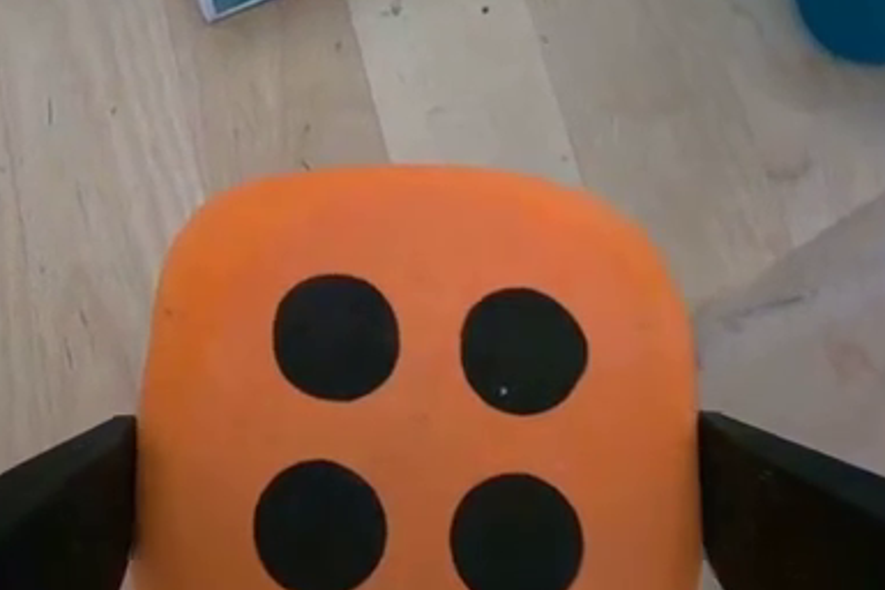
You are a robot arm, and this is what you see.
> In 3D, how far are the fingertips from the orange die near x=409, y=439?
The orange die near x=409, y=439 is 1.3 centimeters away.
